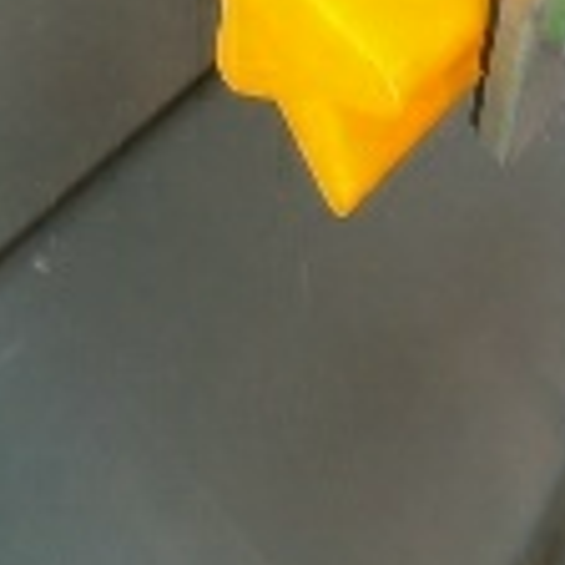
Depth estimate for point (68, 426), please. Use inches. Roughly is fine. 12 in
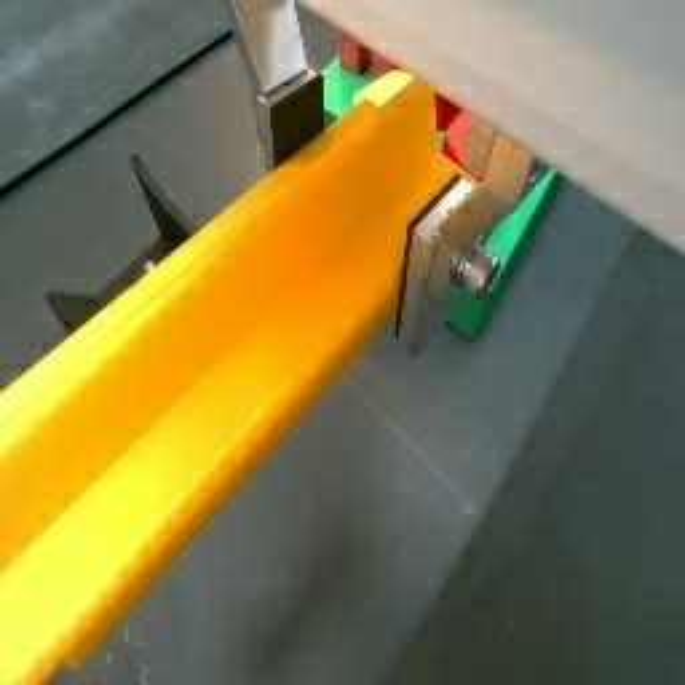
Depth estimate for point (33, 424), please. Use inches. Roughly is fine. 4 in
